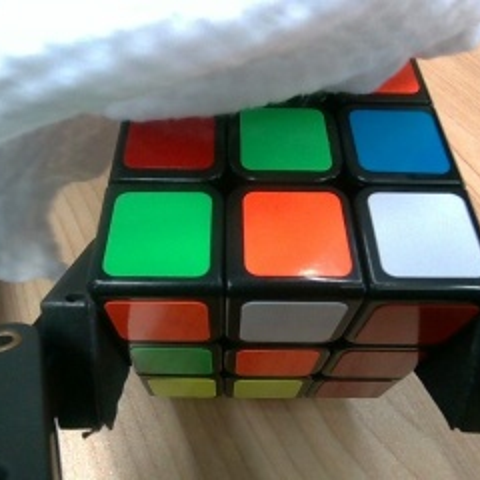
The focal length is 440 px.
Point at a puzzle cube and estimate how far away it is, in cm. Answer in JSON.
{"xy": [293, 241], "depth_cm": 6.5}
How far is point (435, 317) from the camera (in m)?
0.065
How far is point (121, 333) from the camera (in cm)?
7.1
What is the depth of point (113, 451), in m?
0.113
